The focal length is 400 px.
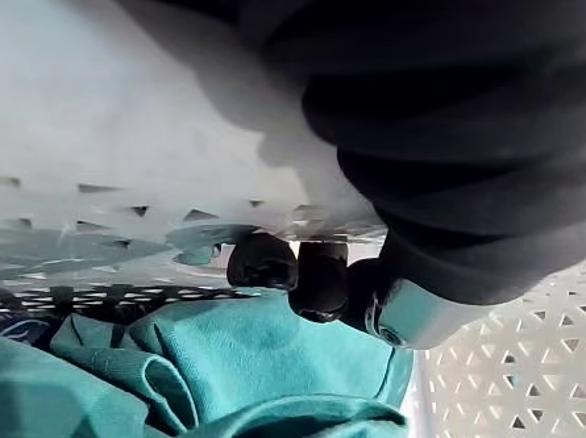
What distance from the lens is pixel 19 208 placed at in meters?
0.086

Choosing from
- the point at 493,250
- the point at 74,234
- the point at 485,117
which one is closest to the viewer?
the point at 485,117

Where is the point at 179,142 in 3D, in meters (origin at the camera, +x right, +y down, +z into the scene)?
(-0.020, -0.014, 0.072)

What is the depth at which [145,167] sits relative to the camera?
0.078 metres

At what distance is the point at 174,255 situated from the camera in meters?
0.110

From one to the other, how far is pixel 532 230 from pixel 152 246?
0.085 m

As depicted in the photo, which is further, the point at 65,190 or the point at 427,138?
the point at 65,190

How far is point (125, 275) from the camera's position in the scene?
0.119 metres

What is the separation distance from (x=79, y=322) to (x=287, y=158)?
0.364 feet

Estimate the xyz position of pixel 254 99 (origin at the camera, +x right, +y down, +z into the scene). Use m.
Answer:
(-0.006, -0.019, 0.065)

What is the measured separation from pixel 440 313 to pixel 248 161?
0.060 m

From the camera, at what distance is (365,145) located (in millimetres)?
62

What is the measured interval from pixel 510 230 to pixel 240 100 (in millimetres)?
48

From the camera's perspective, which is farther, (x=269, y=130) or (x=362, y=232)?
(x=362, y=232)

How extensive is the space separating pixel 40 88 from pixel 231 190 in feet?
0.130

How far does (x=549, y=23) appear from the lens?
45 millimetres

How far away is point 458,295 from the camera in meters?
0.091

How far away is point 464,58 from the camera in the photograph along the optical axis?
0.048 meters

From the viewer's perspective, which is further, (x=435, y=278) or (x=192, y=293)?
(x=192, y=293)

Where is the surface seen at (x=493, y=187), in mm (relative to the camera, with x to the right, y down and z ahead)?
(29, -4, 59)

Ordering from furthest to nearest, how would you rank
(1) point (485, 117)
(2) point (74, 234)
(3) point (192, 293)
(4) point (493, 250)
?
(3) point (192, 293), (2) point (74, 234), (4) point (493, 250), (1) point (485, 117)

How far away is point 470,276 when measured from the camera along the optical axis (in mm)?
84
